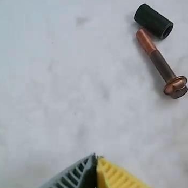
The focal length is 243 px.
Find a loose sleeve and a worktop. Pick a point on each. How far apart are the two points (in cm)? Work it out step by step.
Loose sleeve: at (154, 20), depth: about 23.9 cm
Worktop: at (20, 60), depth: about 23.5 cm
Difference across the image: about 13.6 cm
Depth difference = 23.9 - 23.5 = 0.4 cm
Total distance = sqrt(difference across the image^2 + depth difference^2) = sqrt(13.6^2 + 0.4^2) = 13.6 cm
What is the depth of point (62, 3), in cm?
26.7
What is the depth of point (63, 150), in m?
0.199
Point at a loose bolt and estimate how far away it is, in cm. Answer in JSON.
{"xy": [161, 62], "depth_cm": 22.1}
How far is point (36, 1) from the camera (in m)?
0.270
